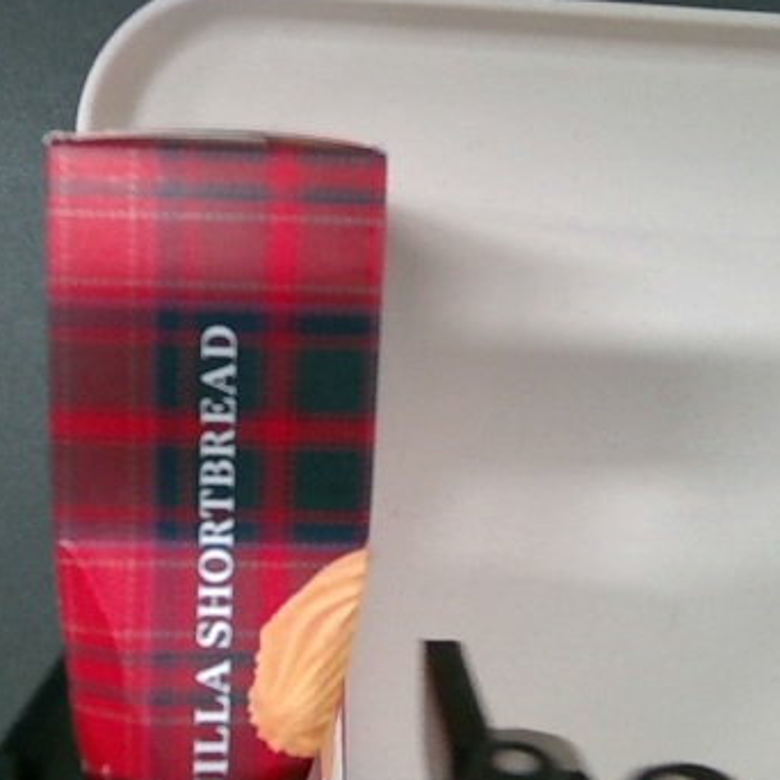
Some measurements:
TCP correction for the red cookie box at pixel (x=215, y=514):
Left 0.1 centimeters, up 4.7 centimeters.
